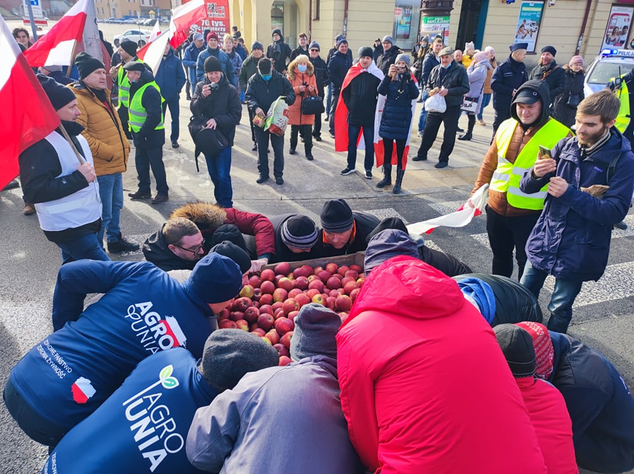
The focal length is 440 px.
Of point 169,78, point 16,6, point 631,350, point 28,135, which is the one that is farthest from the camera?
point 16,6

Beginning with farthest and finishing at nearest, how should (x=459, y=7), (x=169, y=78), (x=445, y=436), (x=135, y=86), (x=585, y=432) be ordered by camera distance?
(x=459, y=7), (x=169, y=78), (x=135, y=86), (x=585, y=432), (x=445, y=436)

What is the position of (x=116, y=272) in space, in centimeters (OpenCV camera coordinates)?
(-126, 23, 277)

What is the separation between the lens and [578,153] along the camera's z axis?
132 inches

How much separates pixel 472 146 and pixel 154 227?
786 cm

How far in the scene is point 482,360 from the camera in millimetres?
1760

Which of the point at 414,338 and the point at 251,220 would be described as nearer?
the point at 414,338

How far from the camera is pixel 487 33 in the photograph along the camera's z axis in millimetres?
21625

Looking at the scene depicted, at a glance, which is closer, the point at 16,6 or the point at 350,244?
the point at 350,244

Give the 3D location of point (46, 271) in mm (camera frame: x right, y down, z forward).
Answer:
(-3230, 414, 5242)

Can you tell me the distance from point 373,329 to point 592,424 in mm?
1721

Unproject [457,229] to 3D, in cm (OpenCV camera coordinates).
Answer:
(212, -11, 660)

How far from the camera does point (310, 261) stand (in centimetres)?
427

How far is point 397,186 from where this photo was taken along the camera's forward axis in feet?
25.7

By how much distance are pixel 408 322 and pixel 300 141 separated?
9554mm

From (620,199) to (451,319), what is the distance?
2.20 m

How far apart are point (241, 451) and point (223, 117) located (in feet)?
18.3

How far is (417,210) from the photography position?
7.17 metres

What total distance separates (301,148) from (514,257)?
5673mm

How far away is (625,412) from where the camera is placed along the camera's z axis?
8.34 feet

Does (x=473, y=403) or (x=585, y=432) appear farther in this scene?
(x=585, y=432)

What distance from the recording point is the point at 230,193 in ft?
22.5

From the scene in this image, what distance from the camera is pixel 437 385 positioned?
168cm
